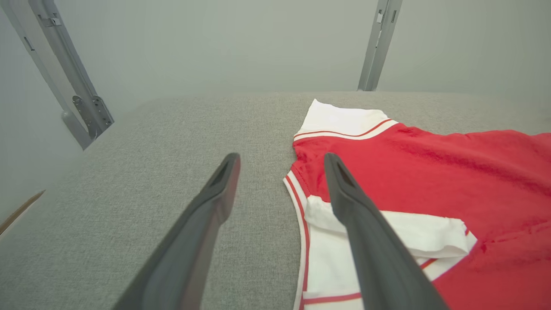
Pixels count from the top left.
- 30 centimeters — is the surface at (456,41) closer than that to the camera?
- No
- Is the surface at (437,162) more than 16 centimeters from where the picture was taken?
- Yes
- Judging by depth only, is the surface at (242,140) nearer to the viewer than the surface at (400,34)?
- Yes
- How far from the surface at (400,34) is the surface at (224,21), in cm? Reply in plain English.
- Close to 57.3 centimeters.
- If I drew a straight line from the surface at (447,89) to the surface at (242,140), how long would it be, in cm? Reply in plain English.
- Roughly 90.2 centimeters.
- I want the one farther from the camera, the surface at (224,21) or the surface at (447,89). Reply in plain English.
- That would be the surface at (447,89).
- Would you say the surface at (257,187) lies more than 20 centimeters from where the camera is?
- Yes
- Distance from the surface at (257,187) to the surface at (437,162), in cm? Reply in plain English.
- Around 22.8 centimeters, point to point.
